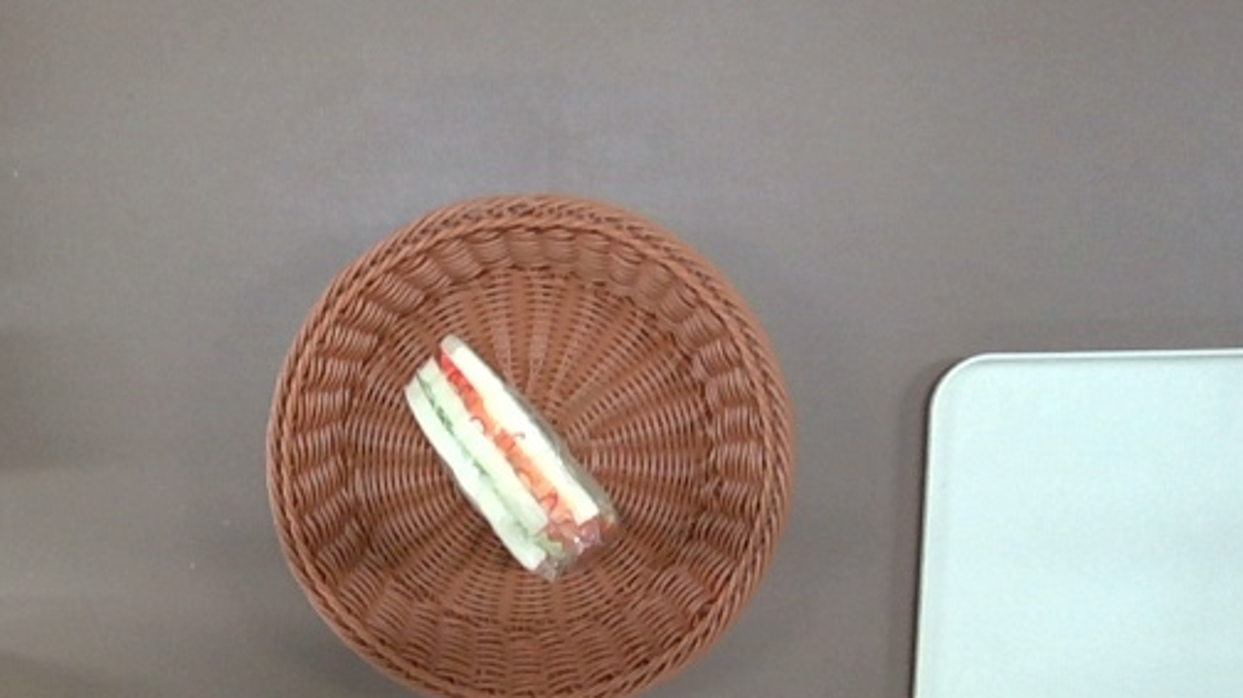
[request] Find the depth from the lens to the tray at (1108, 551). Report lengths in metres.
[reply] 0.596m from the camera.
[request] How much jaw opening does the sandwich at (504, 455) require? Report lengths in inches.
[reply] I'd put it at 2.1in.
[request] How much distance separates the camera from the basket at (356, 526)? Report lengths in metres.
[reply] The depth is 0.583m.
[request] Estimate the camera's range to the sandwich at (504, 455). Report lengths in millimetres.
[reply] About 490mm.
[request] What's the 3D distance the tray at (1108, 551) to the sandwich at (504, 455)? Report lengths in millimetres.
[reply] About 397mm apart.
